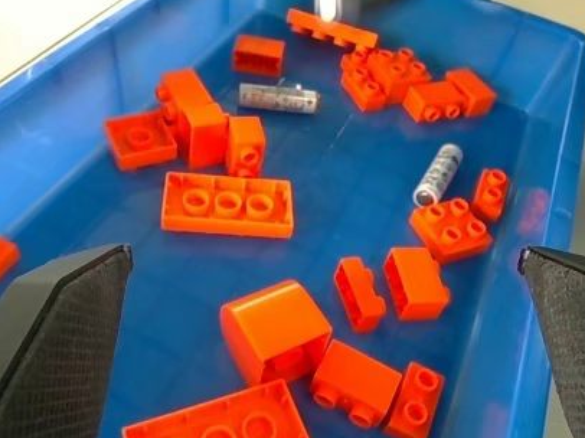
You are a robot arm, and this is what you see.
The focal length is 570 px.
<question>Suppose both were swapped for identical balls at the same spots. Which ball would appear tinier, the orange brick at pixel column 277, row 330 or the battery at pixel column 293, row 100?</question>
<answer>The battery.</answer>
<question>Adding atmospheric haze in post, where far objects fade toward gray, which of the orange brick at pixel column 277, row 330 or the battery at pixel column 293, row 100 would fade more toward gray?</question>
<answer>The battery.</answer>
